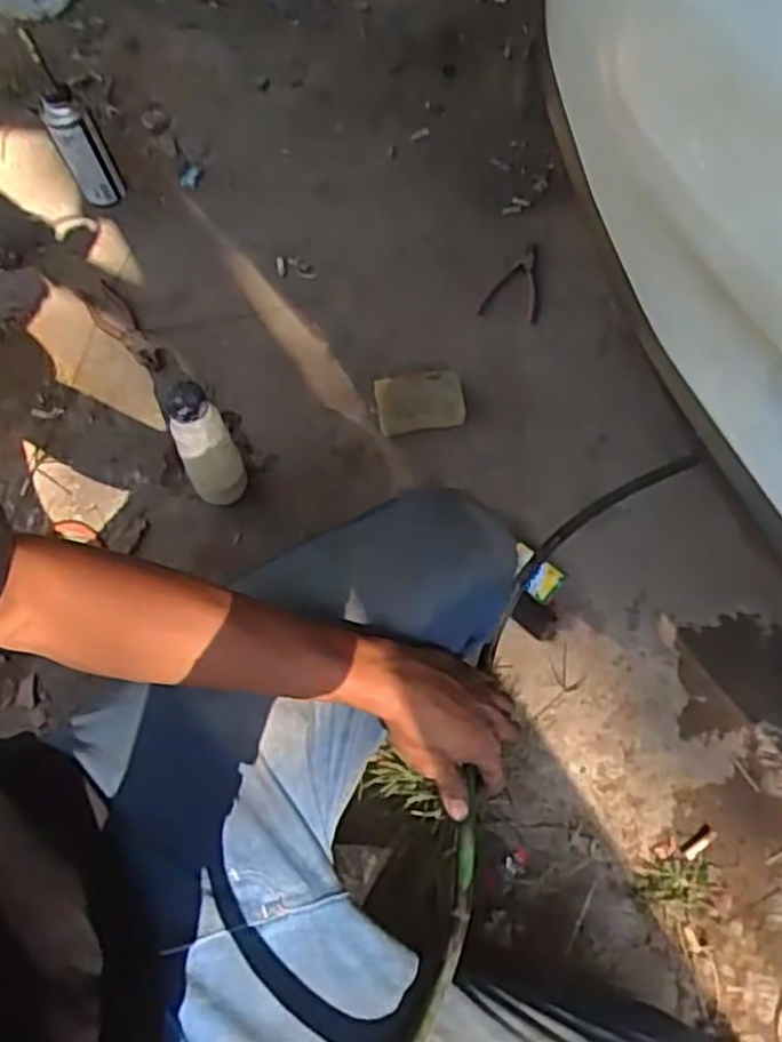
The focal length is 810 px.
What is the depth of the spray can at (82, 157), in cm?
122.1
